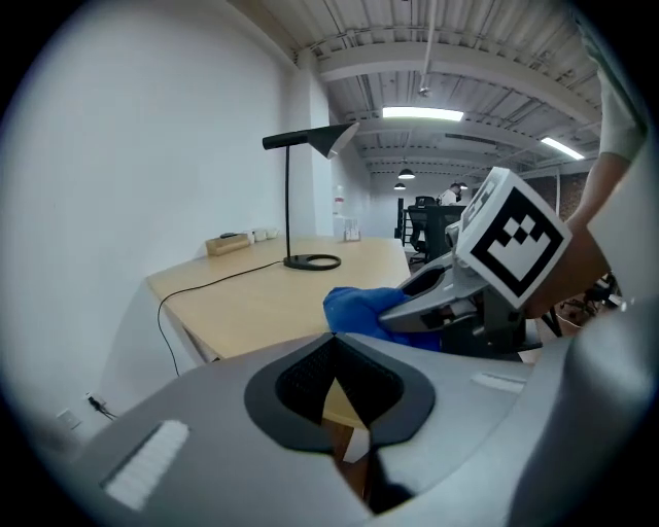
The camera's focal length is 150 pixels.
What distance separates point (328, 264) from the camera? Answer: ~21.8 inches.
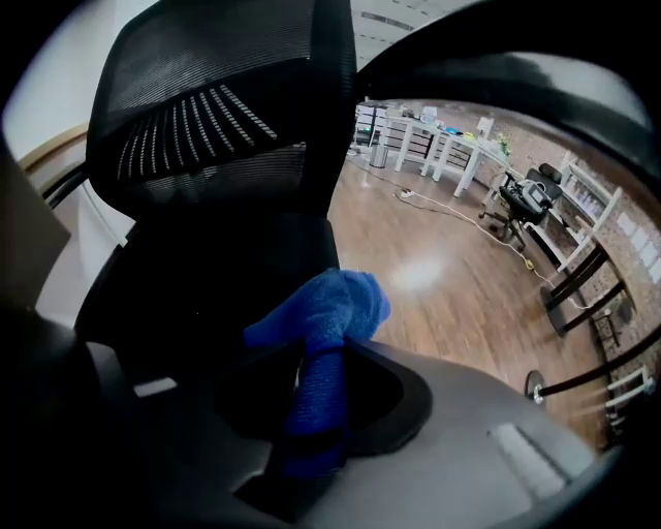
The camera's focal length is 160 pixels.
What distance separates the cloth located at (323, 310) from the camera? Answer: ~4.2 inches.
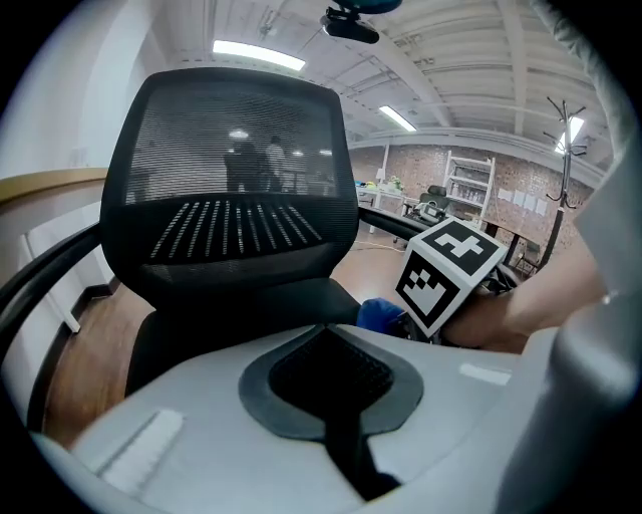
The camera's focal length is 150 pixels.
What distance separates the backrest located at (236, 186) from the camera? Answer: ~9.1 inches.
